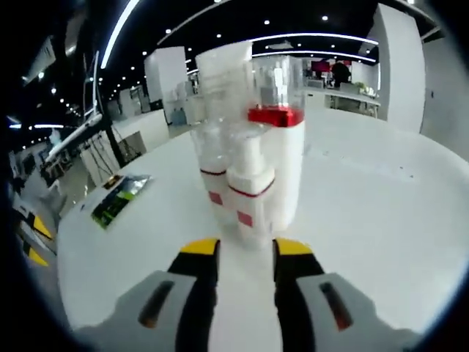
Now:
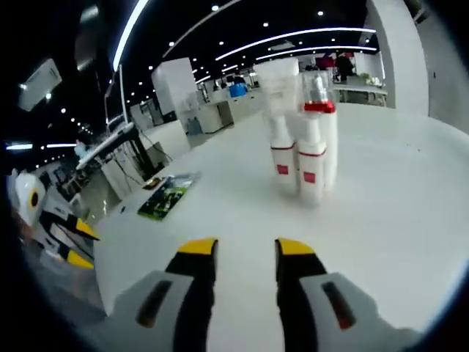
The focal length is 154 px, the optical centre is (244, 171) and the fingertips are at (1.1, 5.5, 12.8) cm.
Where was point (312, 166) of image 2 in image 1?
[248, 206]
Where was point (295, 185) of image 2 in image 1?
[232, 219]
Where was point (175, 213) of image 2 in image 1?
[121, 221]
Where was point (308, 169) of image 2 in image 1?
[243, 209]
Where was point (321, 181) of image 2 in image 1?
[263, 223]
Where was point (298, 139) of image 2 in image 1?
[230, 166]
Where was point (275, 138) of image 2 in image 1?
[206, 158]
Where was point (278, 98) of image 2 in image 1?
[219, 99]
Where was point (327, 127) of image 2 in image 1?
[280, 147]
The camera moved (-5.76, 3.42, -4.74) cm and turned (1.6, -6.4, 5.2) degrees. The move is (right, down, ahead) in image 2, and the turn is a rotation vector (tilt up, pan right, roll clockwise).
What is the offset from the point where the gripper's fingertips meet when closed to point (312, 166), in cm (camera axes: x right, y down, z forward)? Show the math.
Same point in image 1: (248, 206)
Lens distortion: too large to triangulate
Depth by eye ≈ 15.7 cm
Right of the camera ≈ 7.4 cm
Down from the camera ≈ -0.6 cm
From the fingertips = (right, down, depth) - fingertips = (7.4, -0.6, 15.7) - (1.1, 5.5, 12.8) = (6.3, -6.1, 2.9) cm
If I closed now, would that point be between the fingertips? no
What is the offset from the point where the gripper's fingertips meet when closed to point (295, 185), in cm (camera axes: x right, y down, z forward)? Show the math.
Same point in image 1: (232, 219)
Lens distortion: small
Without the rotation = (232, 219) rotated by (-1.6, 6.4, -5.2) degrees = (254, 224)
Disparity in x = 254 - 295 = -41 px
Pixels from centre = 254 - 244 = 10 px
Depth = (focal length × move right - pixels from centre × move ahead) / disparity = (154 × (-5.76) - 10 × (-4.74)) / (-41) = (-887.04 - (-47.4)) / (-41) = -839.64 / (-41) = 20.5 cm
Right of the camera ≈ 7.1 cm
Down from the camera ≈ 1.8 cm
From the fingertips = (right, down, depth) - fingertips = (7.1, 1.8, 20.5) - (1.1, 5.5, 12.8) = (6.0, -3.7, 7.7) cm
If I closed now, would that point be between the fingertips? no
